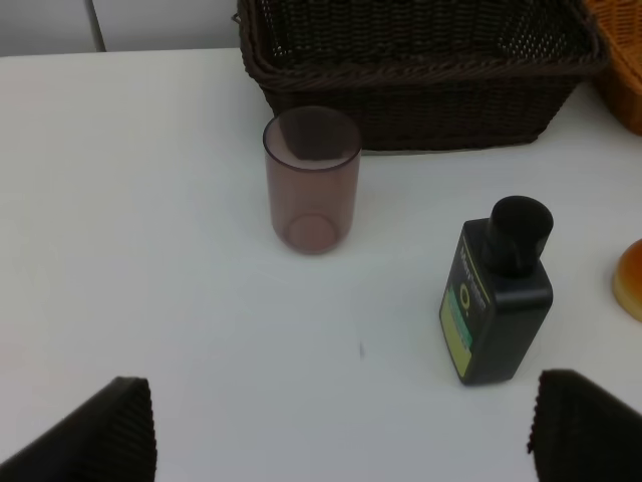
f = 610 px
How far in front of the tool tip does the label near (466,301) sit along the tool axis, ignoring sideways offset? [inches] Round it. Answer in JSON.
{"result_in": 9}

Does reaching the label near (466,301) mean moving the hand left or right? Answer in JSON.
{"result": "right"}

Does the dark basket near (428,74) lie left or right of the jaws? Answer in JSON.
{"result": "right"}

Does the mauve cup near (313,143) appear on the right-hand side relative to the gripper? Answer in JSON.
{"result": false}

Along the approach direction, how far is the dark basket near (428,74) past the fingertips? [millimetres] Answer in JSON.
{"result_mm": 374}

